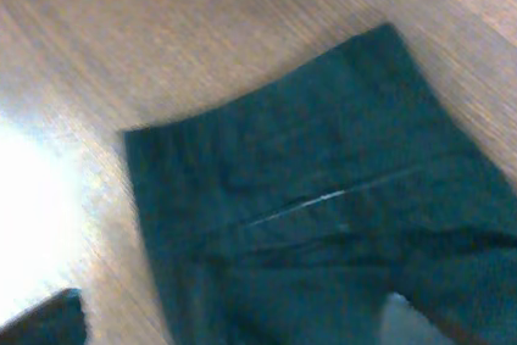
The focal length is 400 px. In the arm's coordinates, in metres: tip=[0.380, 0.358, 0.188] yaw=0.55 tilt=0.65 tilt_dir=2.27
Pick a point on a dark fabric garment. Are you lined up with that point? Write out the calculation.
Dark fabric garment: pixel (323, 199)
Spot straight below the gripper: (264, 272)
Offset right in the picture: about 0.045 m
Offset up in the picture: about 0.054 m
Picture right, in the arm's axes = (cos(yaw), sin(yaw)) = (cos(0.55), sin(0.55)) = (0.853, 0.523)
Picture up, in the arm's axes = (-sin(yaw), cos(yaw)) = (-0.523, 0.853)
Move = offset right * picture right + offset up * picture up = 0.045 * (0.853, 0.523) + 0.054 * (-0.523, 0.853) = (0.010, 0.070) m
New position = tip + move = (0.380, 0.358) + (0.010, 0.070) = (0.390, 0.428) m
Distance to move = sqrt(0.010^2 + 0.070^2) = 0.071 m
Lined up (within 0.02 m)? 0.071 >= 0.02, so no
